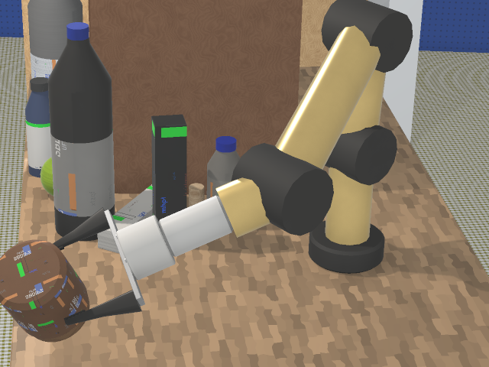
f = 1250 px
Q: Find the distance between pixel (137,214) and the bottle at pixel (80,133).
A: 0.5 feet
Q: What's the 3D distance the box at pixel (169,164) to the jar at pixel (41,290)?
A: 1.3 feet
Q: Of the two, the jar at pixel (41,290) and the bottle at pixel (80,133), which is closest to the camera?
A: the jar
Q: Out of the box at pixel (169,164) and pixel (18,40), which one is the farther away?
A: pixel (18,40)
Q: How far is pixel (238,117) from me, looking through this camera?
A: 6.2 feet
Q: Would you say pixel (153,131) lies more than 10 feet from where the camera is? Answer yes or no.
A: no
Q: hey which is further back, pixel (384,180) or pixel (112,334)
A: pixel (384,180)
